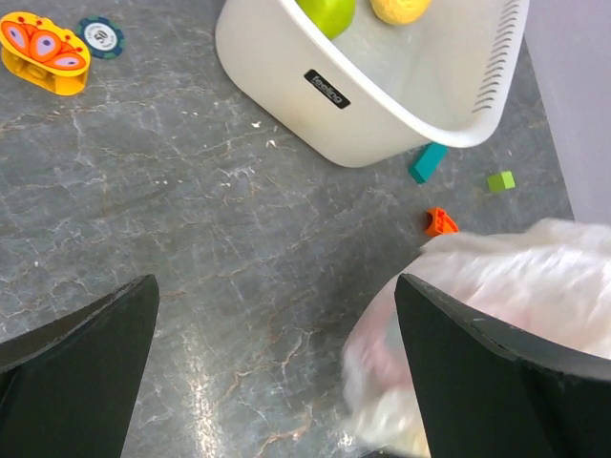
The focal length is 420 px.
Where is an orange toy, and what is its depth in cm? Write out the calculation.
Position in the image: (46, 54)
Opposite edges: (29, 80), (55, 26)
Size in pixels = sqrt((55 - 29)^2 + (80 - 26)^2) = 60 px
Real size ≈ 4.8 cm
Depth = focal length * real size / size in pixels = 420 * 4.8 / 60 = 33.6 cm
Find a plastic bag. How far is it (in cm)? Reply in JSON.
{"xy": [574, 281], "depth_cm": 24.6}
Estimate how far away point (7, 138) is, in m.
0.315
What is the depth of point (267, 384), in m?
0.379
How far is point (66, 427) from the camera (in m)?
0.085
